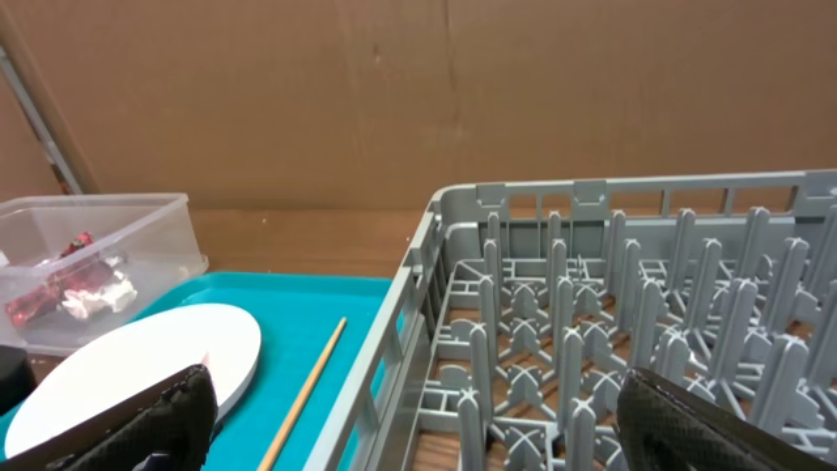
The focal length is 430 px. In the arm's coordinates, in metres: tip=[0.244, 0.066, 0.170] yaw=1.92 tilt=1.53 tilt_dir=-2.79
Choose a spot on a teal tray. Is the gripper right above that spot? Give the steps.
Teal tray: pixel (297, 305)
Going straight down, the gripper lands: below the picture
Gap right in the picture ≈ -0.152 m
Gap up in the picture ≈ 0.300 m
Picture right, in the arm's axes = (cos(yaw), sin(yaw)) = (cos(1.92), sin(1.92)) = (-0.342, 0.940)
Picture up, in the arm's axes = (-sin(yaw), cos(yaw)) = (-0.940, -0.342)
Move = gap right × picture right + gap up × picture up = -0.152 × (-0.342, 0.940) + 0.300 × (-0.940, -0.342) = (-0.230, -0.245) m
Goal = tip + move = (0.244, 0.066) + (-0.230, -0.245) = (0.014, -0.179) m
Distance to move = √((-0.230)² + (-0.245)²) = 0.336 m
Lined up (within 0.02 m)? 0.336 ≥ 0.02, so no
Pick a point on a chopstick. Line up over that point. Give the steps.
Chopstick: pixel (294, 414)
Going straight down, the gripper lands: below the picture
Gap right in the picture ≈ -0.114 m
Gap up in the picture ≈ 0.152 m
Picture right, in the arm's axes = (cos(yaw), sin(yaw)) = (cos(1.92), sin(1.92)) = (-0.342, 0.940)
Picture up, in the arm's axes = (-sin(yaw), cos(yaw)) = (-0.940, -0.342)
Move = gap right × picture right + gap up × picture up = -0.114 × (-0.342, 0.940) + 0.152 × (-0.940, -0.342) = (-0.104, -0.159) m
Goal = tip + move = (0.244, 0.066) + (-0.104, -0.159) = (0.140, -0.093) m
Distance to move = √((-0.104)² + (-0.159)²) = 0.190 m
Lined up before moving (within 0.02 m)? 0.190 ≥ 0.02, so no
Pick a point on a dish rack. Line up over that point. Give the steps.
Dish rack: pixel (736, 327)
Going straight down, the gripper lands: below the picture
Gap right in the picture ≈ 0.186 m
Gap up in the picture ≈ 0.141 m
Picture right, in the arm's axes = (cos(yaw), sin(yaw)) = (cos(1.92), sin(1.92)) = (-0.342, 0.940)
Picture up, in the arm's axes = (-sin(yaw), cos(yaw)) = (-0.940, -0.342)
Move = gap right × picture right + gap up × picture up = 0.186 × (-0.342, 0.940) + 0.141 × (-0.940, -0.342) = (-0.196, 0.127) m
Goal = tip + move = (0.244, 0.066) + (-0.196, 0.127) = (0.048, 0.193) m
Distance to move = √((-0.196)² + 0.127²) = 0.234 m
Lined up before moving (within 0.02 m)? 0.234 ≥ 0.02, so no
